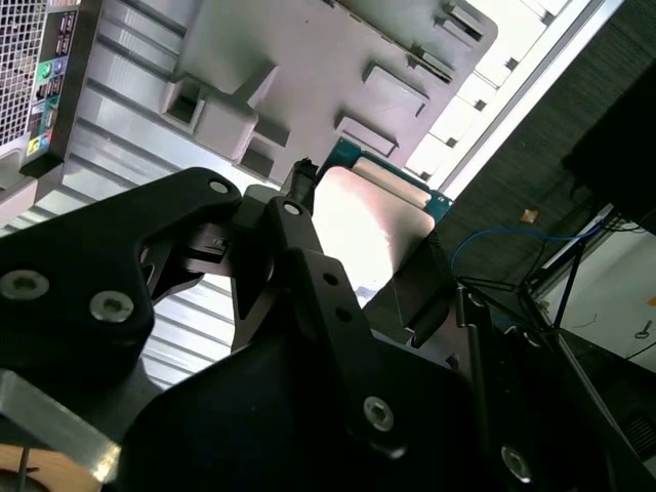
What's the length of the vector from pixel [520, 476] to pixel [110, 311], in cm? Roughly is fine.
Roughly 7 cm
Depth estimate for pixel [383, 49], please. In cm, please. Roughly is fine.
Roughly 33 cm
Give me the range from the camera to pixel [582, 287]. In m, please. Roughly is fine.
Roughly 1.32 m
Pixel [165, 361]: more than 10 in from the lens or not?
Yes
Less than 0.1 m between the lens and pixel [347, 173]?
No
